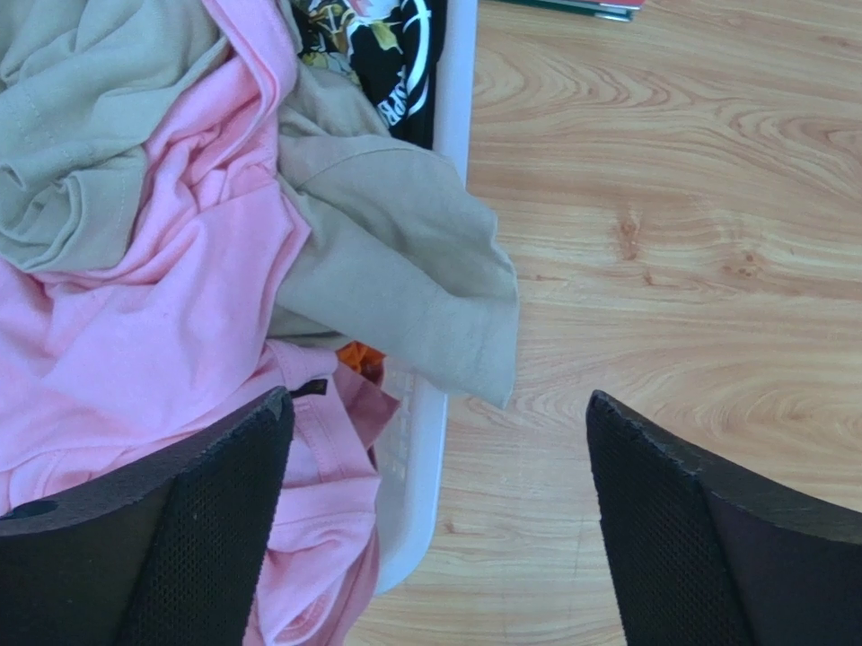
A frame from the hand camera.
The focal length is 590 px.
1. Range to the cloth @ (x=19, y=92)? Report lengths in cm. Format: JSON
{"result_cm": 19.3}
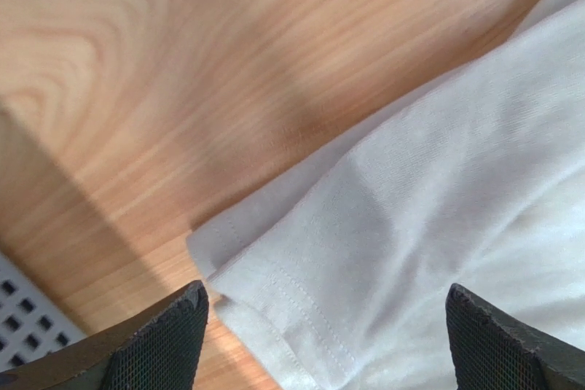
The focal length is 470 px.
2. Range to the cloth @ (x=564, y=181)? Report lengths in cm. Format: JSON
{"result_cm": 18.8}
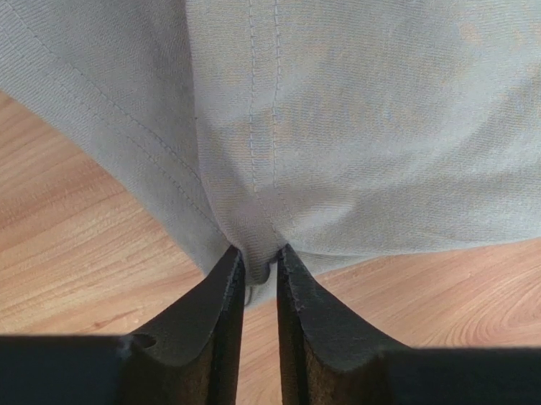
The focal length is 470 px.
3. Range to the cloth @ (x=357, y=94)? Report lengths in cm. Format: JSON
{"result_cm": 14.4}
